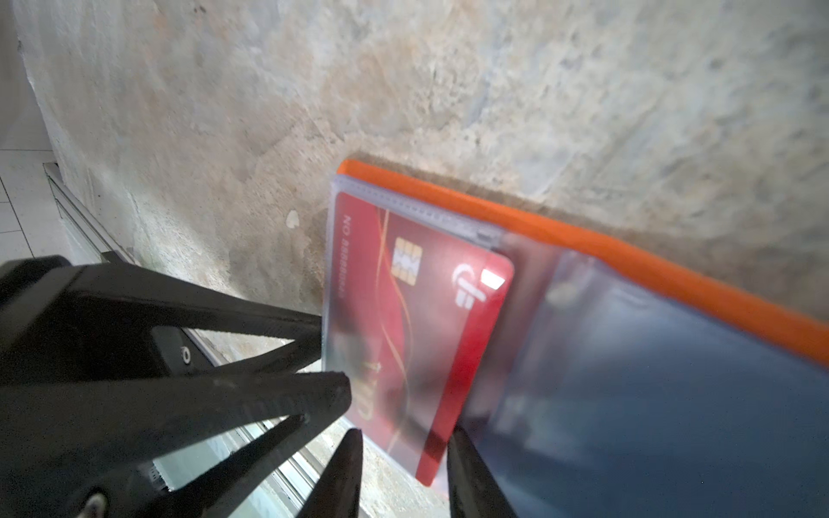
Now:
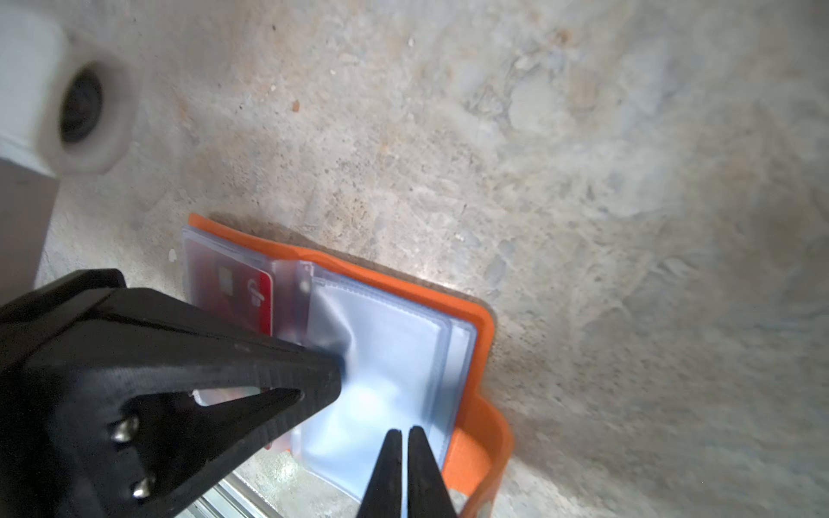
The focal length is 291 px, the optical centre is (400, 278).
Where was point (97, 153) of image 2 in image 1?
moved
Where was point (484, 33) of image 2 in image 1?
out of view
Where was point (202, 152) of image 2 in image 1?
[373, 51]
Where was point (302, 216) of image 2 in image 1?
[589, 170]
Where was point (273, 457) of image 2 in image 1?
[408, 498]
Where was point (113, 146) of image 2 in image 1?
moved
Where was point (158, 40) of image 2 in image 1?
out of view
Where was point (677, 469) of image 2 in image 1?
out of view
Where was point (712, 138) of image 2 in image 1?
out of view
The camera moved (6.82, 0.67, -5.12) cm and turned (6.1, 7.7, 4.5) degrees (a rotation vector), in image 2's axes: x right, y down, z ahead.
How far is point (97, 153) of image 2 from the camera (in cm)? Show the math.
Same point in image 1: it moved, so can't triangulate
Estimated depth ≈ 8.0 cm
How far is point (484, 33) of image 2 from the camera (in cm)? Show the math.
Same point in image 1: out of view, so can't triangulate
Estimated depth ≈ 7.6 cm
